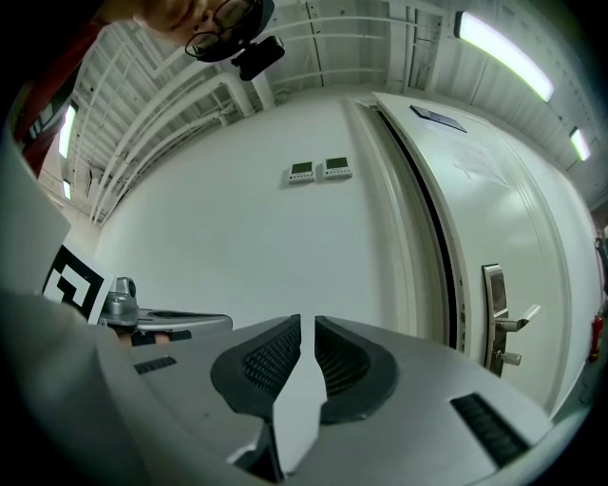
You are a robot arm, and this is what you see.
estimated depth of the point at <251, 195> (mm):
463
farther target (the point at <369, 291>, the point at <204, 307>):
point at <204, 307>
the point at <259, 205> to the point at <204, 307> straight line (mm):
358
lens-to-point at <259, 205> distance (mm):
437
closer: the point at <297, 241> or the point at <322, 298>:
point at <322, 298>
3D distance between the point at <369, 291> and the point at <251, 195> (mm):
462
